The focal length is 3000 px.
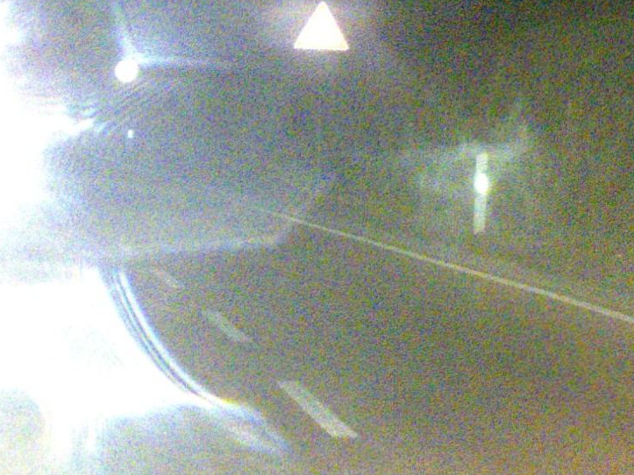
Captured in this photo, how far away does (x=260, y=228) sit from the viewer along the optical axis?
46.7 m

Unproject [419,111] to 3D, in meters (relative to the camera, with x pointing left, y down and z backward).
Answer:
(-1.59, -1.94, -46.77)

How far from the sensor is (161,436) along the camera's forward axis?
1436 centimetres

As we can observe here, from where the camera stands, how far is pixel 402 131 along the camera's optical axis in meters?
46.8

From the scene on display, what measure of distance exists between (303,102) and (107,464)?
34.0 meters

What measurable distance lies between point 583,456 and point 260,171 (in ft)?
109

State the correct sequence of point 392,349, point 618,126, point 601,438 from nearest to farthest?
point 601,438
point 618,126
point 392,349

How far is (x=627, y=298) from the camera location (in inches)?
966

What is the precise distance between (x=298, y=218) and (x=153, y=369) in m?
29.1

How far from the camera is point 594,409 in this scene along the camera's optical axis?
1566 cm

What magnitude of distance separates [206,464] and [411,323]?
33712 millimetres

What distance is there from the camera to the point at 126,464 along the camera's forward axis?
12963 mm

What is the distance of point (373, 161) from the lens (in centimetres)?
4680

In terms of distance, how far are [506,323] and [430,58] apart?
4.26 m

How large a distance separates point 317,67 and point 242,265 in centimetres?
329

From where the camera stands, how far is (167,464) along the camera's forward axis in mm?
13008

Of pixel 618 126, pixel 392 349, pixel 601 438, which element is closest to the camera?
pixel 601 438

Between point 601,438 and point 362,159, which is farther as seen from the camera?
point 362,159

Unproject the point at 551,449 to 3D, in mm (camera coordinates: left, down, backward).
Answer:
(-1084, 976, -14067)

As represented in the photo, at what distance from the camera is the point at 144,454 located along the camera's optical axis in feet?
44.1

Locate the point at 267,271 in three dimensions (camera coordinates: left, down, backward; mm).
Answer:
(774, 528, -46823)

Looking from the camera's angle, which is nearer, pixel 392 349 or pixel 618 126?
pixel 618 126
